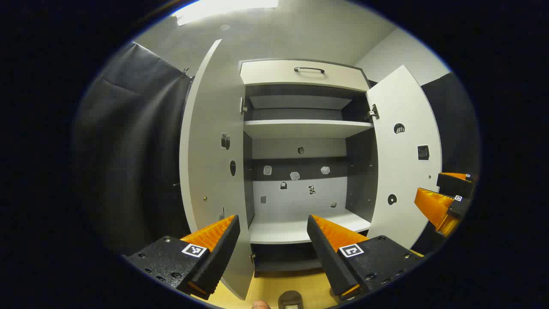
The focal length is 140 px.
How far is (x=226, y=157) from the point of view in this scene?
11.49 inches

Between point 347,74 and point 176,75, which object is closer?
point 347,74

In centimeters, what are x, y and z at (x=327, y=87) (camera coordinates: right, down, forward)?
(19.5, -29.1, 41.9)

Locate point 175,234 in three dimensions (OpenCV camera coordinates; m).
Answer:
(-0.574, 0.517, 0.521)

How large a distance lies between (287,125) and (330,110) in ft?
1.298

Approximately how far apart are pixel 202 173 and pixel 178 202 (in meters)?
0.706

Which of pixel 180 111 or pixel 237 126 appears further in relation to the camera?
pixel 180 111

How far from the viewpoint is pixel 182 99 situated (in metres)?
0.715

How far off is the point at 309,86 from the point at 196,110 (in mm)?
415

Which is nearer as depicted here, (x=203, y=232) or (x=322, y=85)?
(x=203, y=232)

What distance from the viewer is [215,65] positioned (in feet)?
0.633

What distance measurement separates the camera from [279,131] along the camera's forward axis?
1.705 feet

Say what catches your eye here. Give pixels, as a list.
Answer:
- wooden floor (274, 287)

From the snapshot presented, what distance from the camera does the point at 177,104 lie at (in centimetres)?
67.0

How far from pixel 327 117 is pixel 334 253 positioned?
0.732 m

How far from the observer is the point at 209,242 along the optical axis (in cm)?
8.3

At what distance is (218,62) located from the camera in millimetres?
200

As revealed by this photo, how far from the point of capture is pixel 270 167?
68.0 centimetres
